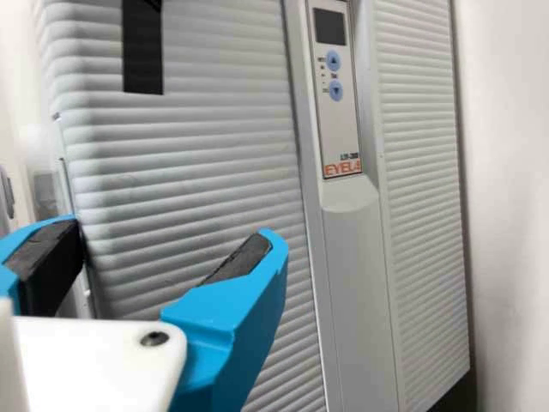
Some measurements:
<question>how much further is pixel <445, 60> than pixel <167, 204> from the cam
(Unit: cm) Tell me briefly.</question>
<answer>Estimated 5.3 centimeters.</answer>
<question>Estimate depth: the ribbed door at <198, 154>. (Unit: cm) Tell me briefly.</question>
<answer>The ribbed door at <198, 154> sits about 10.4 centimeters away.</answer>
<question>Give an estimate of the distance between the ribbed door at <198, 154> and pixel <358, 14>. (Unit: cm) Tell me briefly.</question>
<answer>About 7.1 centimeters, straight-line.</answer>
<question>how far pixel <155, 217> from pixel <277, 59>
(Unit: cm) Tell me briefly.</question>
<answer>Roughly 5.7 centimeters in a straight line.</answer>
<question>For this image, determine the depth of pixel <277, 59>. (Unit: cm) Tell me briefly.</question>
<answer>Maybe 11.3 centimeters.</answer>
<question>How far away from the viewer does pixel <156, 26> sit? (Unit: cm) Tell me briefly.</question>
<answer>It's roughly 9.6 centimeters from the lens.</answer>
